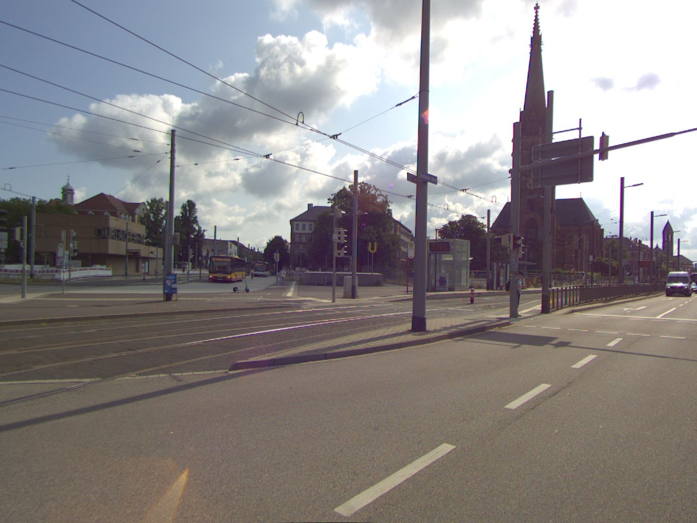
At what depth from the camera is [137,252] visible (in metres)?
65.0

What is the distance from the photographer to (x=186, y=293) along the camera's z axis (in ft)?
66.3

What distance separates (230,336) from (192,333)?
3.17 feet

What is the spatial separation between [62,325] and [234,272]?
115 ft

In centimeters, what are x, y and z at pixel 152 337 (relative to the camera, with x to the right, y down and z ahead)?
(-418, 156, 897)

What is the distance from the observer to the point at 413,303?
66.3 feet

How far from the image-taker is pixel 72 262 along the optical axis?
44.5 m

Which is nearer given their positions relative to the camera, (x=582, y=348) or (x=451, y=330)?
(x=582, y=348)

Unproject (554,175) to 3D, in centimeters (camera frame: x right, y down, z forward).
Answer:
(770, -309, 1641)

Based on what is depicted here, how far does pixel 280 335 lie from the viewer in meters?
9.83

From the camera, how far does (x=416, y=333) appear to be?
9.66 metres

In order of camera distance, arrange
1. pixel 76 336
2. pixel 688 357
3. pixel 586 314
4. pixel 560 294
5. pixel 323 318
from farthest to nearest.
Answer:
pixel 560 294, pixel 586 314, pixel 323 318, pixel 76 336, pixel 688 357

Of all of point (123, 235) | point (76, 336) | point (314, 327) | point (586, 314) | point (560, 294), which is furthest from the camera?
point (123, 235)

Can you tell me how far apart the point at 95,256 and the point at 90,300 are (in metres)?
47.0

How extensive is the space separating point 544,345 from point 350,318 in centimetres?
618

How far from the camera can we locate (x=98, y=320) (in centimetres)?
1152

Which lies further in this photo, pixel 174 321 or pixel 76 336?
pixel 174 321

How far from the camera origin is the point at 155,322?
37.5 ft

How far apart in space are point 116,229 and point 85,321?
49.1 m

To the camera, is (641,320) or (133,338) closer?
(133,338)

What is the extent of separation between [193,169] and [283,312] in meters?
9.51

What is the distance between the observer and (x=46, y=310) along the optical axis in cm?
1286

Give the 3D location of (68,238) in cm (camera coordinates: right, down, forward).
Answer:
(-3570, -281, 5330)
